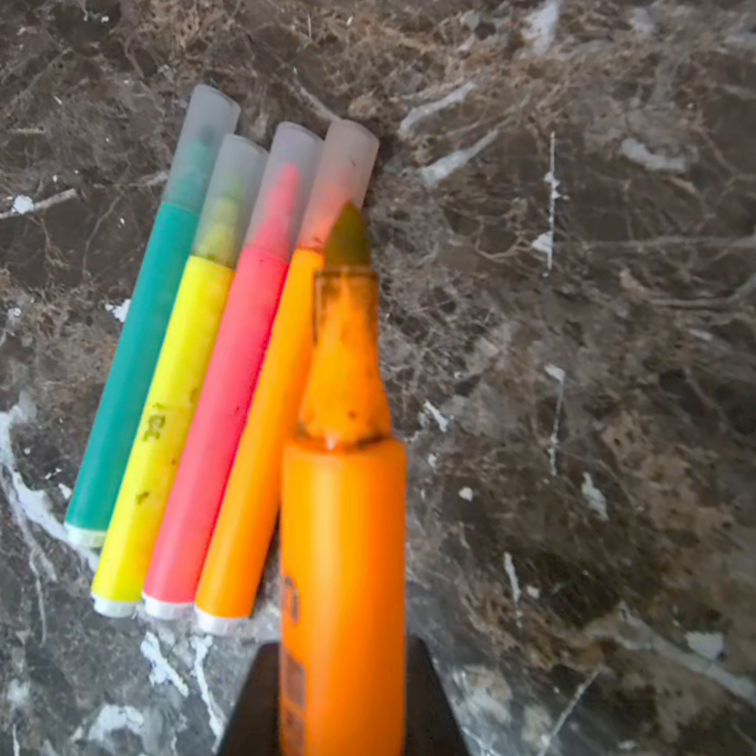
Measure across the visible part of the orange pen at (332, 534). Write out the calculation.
Real size ≈ 1.7 cm
Opposite edges: (281, 534), (405, 535)
Apparent size = sqrt((405 - 281)^2 + (535 - 534)^2) = 124 px
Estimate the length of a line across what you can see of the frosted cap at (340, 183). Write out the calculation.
Real size ≈ 3.4 cm
Opposite edges: (323, 247), (357, 123)
Apparent size = sqrt((357 - 323)^2 + (247 - 123)^2) = 129 px
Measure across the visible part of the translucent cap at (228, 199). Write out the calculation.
Real size ≈ 3.5 cm
Opposite edges: (211, 259), (247, 139)
Apparent size = sqrt((247 - 211)^2 + (259 - 139)^2) = 125 px
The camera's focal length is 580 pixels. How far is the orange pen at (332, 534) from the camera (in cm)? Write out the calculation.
Distance from the camera = focal length * real size / apparent size = 580 * 1.7 / 124 = 8.0 cm
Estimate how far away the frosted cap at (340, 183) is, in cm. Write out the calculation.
Distance from the camera = focal length * real size / apparent size = 580 * 3.4 / 129 = 15.3 cm
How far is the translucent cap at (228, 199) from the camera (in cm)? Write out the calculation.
Distance from the camera = focal length * real size / apparent size = 580 * 3.5 / 125 = 16.2 cm
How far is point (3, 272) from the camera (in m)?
0.21
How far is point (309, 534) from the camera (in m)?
0.08
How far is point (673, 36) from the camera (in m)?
0.15
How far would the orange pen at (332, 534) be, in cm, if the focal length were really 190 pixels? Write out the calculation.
Distance from the camera = focal length * real size / apparent size = 190 * 1.7 / 124 = 2.6 cm
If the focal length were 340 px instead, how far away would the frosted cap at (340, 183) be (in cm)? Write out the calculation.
Distance from the camera = focal length * real size / apparent size = 340 * 3.4 / 129 = 9.0 cm
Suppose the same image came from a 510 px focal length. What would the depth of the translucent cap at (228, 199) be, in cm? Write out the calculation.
Distance from the camera = focal length * real size / apparent size = 510 * 3.5 / 125 = 14.3 cm
